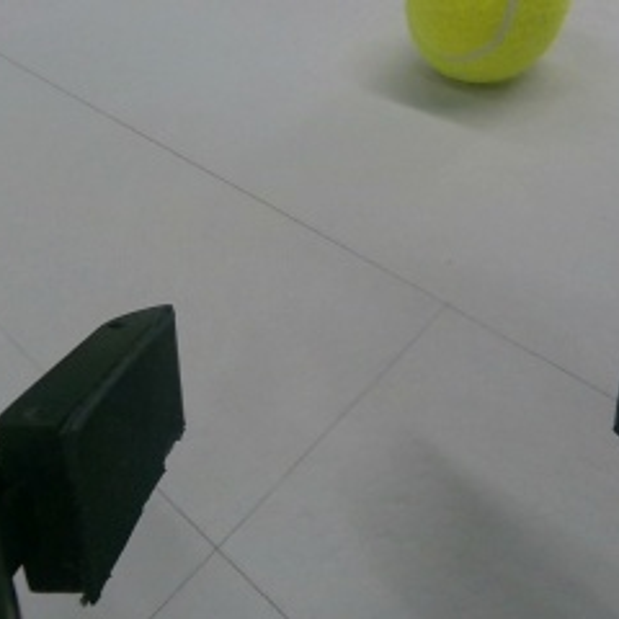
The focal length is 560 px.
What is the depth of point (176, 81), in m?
0.267
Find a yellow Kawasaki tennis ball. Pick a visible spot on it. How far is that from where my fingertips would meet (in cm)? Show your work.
Where the fingertips would meet: pixel (391, 341), depth ~ 11.2 cm
Yellow Kawasaki tennis ball: pixel (478, 37), depth ~ 21.5 cm
Forward = object depth - fingertip depth = 21.5 - 11.2 = 10.3 cm
Right of the fingertips ~ 4.2 cm
Down from the fingertips ~ -11.1 cm
Distance = sqrt(forward**2 + right**2 + down**2) = sqrt(10.3**2 + 4.2**2 + (-11.1)**2) = 15.7 cm
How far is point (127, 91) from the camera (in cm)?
26.3
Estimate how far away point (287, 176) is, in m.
0.216
